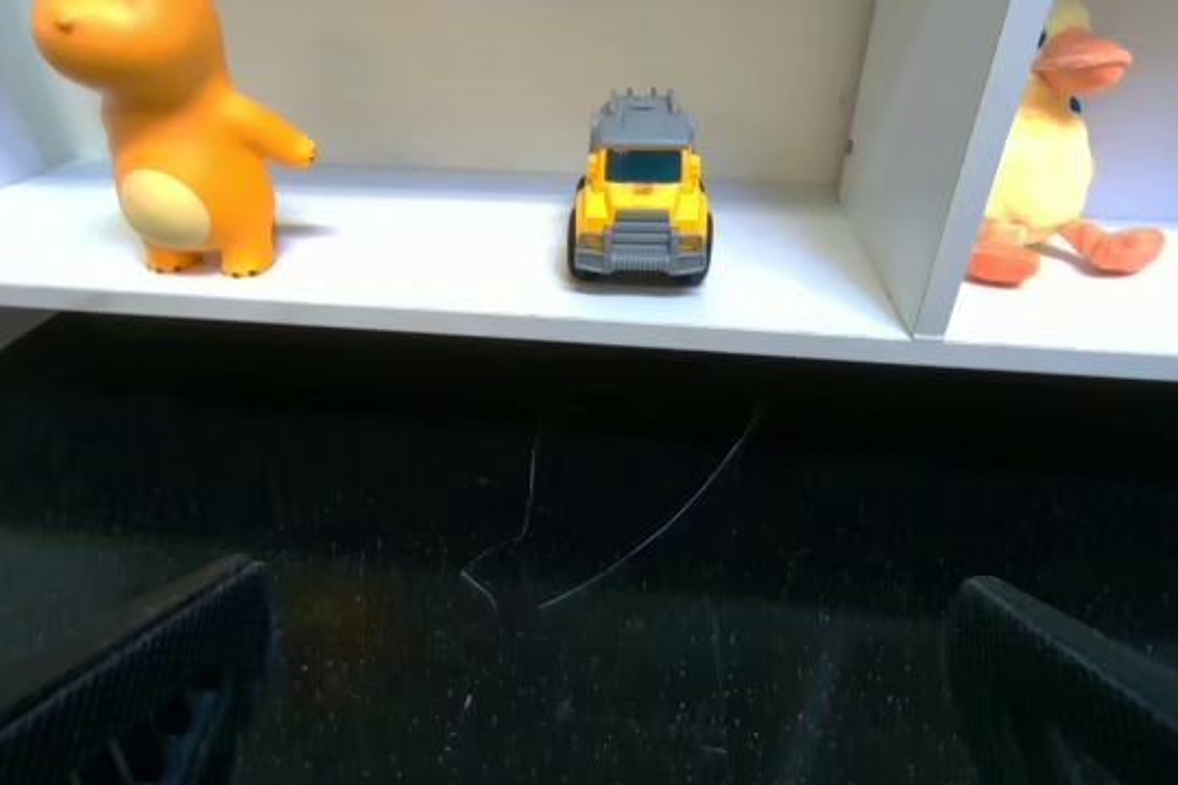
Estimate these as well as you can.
Query: If the photo were rotated a quarter turn clockwise, would the yellow plush duck seen at (1035, 206) end up nearer the top or bottom?
Result: bottom
Query: To set a cup at the far right of the pair in the image, next to which object should it go, the yellow toy truck seen at (642, 216) or the yellow plush duck seen at (1035, 206)?
Result: the yellow plush duck
